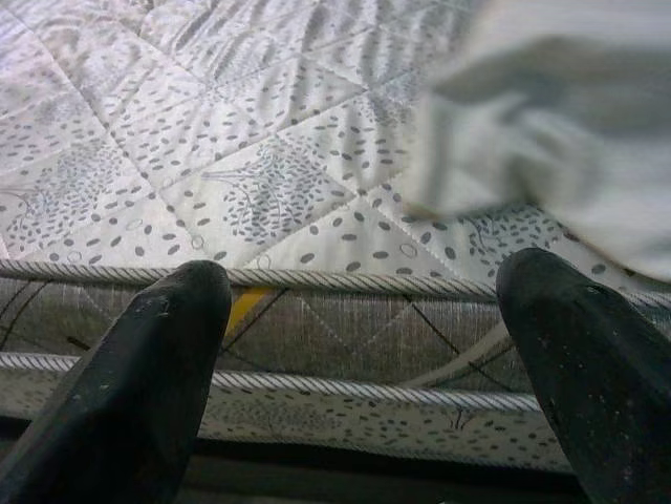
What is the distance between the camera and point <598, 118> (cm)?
19.7

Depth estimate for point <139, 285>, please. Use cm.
24.5

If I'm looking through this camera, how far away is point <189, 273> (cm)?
8.9

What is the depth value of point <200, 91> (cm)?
38.3

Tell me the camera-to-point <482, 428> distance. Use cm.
28.6

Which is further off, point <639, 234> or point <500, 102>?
point <500, 102>

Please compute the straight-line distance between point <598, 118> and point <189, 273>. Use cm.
19.9

